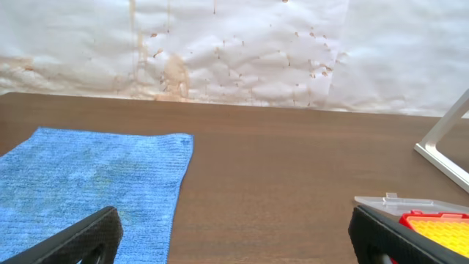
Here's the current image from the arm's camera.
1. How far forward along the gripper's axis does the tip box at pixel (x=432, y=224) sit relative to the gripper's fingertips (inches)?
4.8in.
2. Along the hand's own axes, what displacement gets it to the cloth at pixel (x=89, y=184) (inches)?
Left 8.3in, down 5.5in and forward 7.2in.
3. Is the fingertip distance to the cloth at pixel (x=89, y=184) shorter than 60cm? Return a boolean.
True
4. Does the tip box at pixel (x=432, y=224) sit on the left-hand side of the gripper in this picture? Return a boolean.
False
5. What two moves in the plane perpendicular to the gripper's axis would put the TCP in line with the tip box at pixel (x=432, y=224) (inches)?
Right 8.2in and down 4.8in.
